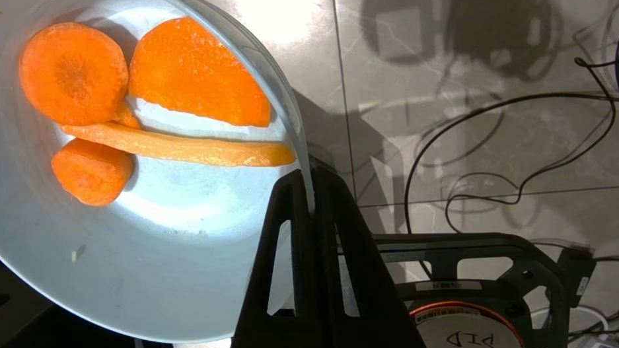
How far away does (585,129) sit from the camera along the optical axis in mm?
760

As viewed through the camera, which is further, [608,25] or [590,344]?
[590,344]

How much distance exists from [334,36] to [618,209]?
60.3cm

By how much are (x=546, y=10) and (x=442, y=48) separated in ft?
0.509

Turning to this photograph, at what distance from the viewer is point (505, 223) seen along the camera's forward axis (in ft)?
2.778

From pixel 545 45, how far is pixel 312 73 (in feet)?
1.224

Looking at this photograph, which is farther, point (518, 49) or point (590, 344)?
point (590, 344)

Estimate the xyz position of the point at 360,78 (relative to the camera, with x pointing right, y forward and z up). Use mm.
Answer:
(85, 759, 166)

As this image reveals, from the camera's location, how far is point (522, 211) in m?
0.832

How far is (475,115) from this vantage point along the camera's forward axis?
2.517 ft

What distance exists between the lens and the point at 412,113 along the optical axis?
0.774m

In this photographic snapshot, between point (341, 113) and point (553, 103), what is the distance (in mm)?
353

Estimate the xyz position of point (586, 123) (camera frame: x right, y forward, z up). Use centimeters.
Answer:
(46.2, 75.7, 8.3)

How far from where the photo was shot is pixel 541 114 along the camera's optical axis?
0.757 metres

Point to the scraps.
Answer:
(127, 118)

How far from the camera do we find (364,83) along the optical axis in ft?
2.496

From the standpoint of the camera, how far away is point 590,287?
885 mm
